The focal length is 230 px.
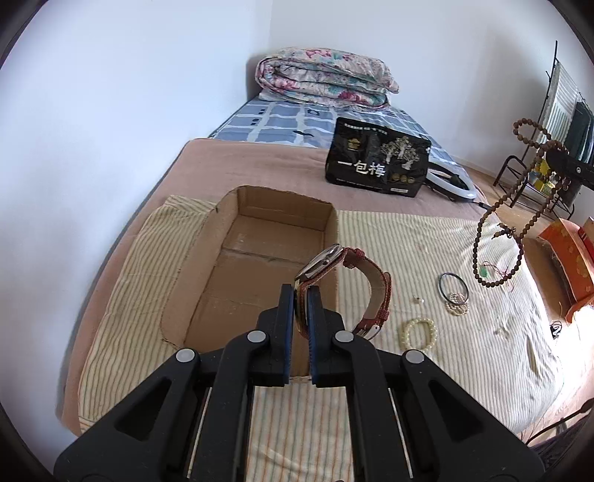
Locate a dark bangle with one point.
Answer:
(454, 287)

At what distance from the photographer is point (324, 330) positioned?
82mm

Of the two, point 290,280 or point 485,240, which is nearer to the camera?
point 290,280

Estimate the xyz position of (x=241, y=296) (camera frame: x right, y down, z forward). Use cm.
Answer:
(-7.5, 8.3, 29.1)

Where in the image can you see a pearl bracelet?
[419,334]

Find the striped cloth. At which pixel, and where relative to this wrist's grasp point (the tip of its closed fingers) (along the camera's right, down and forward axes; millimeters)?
[408, 245], offset (209, -15, 268)

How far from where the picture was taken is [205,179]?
47.2cm

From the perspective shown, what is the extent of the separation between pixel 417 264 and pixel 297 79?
3.440ft

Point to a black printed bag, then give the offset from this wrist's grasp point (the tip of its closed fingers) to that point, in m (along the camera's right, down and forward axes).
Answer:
(377, 159), offset (0.176, -0.202, 0.343)

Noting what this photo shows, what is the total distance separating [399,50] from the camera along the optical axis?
109.6 centimetres

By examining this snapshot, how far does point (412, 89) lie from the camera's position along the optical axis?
1.30 metres

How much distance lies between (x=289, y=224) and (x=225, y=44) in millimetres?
757

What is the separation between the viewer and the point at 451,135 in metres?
1.51

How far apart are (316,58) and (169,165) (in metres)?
0.88

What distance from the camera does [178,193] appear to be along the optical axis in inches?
16.85

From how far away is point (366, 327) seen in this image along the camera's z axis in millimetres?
122

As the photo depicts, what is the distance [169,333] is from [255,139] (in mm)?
621

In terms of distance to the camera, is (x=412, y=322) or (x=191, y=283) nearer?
(x=191, y=283)

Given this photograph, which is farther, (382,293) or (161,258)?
(161,258)

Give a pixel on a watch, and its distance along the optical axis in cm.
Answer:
[356, 286], 32.8 cm

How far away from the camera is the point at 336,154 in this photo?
0.47 meters

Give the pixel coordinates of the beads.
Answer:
[533,219]

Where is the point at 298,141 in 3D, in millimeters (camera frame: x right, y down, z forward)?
(0, -289, 674)
